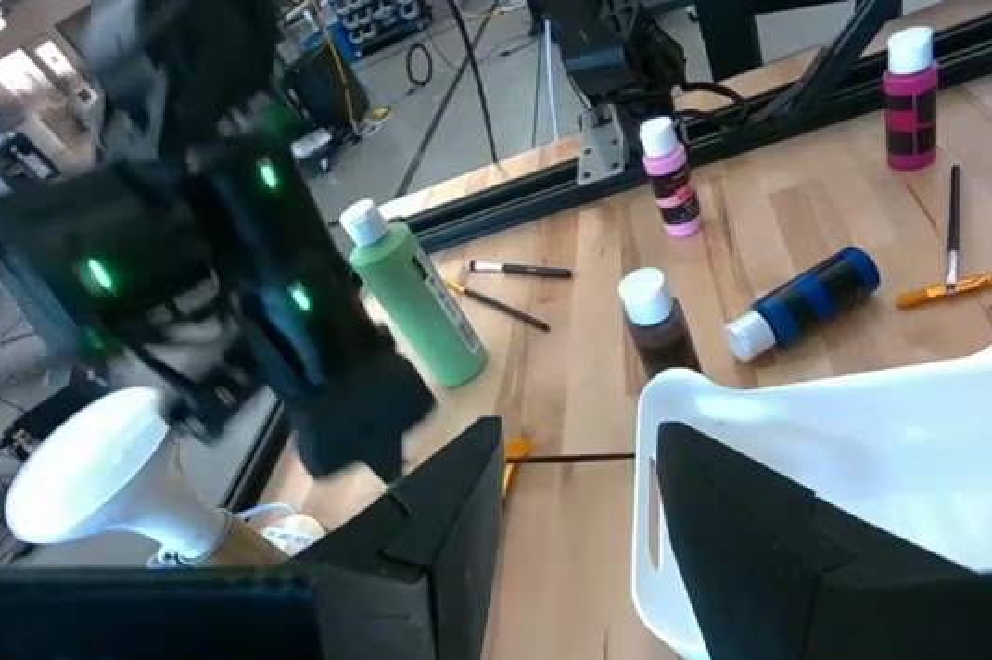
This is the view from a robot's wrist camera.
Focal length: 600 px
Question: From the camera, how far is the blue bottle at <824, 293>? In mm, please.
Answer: I'd say 373mm.

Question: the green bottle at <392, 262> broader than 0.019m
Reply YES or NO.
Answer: YES

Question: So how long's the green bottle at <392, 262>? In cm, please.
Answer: It's about 16.3cm long.

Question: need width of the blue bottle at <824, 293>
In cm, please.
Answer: My estimate is 3.1cm.

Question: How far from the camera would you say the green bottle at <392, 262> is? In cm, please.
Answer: I'd say 42.2cm.

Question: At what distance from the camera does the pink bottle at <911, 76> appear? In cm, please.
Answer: About 41.7cm.

